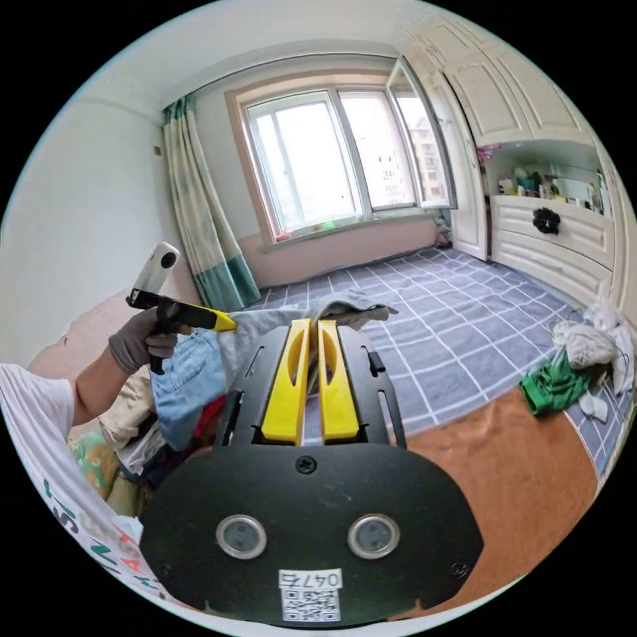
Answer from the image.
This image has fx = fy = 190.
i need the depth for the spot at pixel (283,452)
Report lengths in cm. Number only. 4.8
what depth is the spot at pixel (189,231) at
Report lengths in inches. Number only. 55.5
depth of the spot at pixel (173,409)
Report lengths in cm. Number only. 33.1
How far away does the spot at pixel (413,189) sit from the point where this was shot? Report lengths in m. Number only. 1.755
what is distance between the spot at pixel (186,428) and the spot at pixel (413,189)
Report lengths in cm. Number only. 276.7
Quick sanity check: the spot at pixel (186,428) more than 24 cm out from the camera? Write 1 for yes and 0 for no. 1
